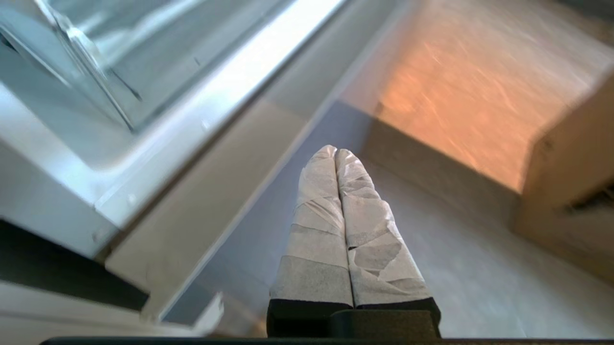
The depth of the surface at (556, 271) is 1.066 m.
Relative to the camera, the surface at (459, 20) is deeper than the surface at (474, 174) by 0.464 m.
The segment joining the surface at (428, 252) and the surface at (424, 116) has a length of 0.603 m.
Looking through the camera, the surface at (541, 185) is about 1.066 m away.
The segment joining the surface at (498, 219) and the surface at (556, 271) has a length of 0.241 m.
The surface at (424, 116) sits 1.356 m from the camera.
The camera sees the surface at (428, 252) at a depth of 1.070 m.
